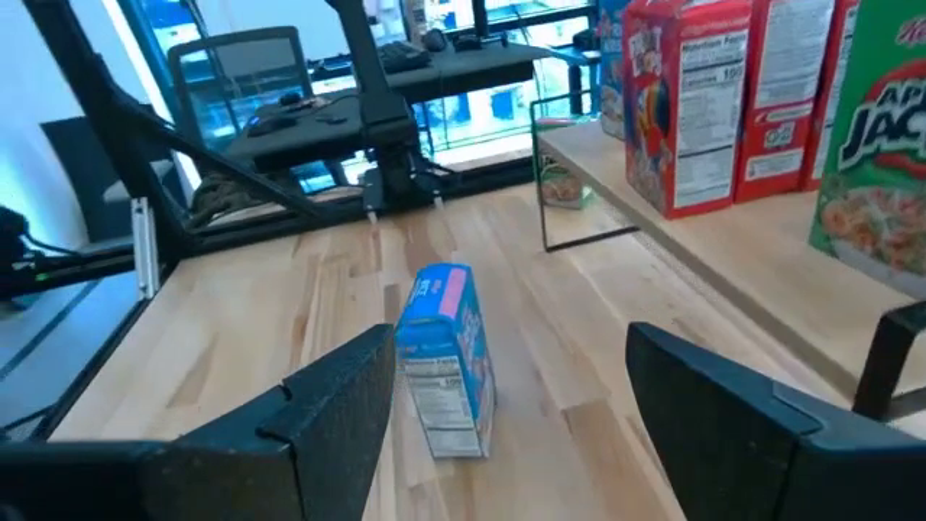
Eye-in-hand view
Q1. Please say which way the green cereal box seen at (870, 222) must be moved horizontally for it to be centred in this photo.
A1. Left

Q2. In the camera image, which side of the red box seen at (789, 116) is the gripper on: left or right?
A2. Left

Q3. Considering only up and down in the image, which one takes the gripper toward the red box seen at (789, 116)?
A3. Up

